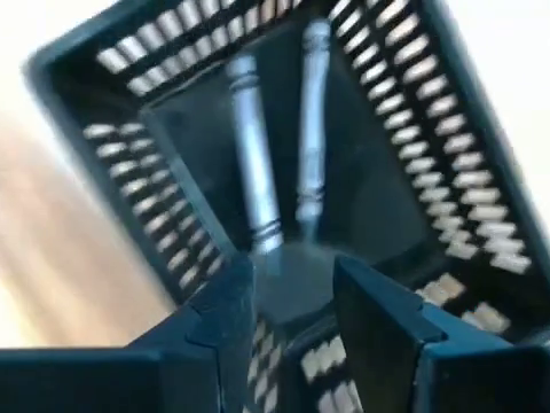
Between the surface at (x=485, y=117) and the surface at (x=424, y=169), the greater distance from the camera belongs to the surface at (x=424, y=169).
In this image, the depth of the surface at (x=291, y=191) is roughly 16.2 centimetres.
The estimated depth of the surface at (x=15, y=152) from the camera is 15.4 centimetres.
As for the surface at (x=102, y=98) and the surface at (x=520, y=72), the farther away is the surface at (x=520, y=72).
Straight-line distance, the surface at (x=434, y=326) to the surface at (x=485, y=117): 7.9 centimetres.
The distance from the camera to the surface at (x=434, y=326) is 6.6 centimetres.
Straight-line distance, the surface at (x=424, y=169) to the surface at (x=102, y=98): 12.3 centimetres.
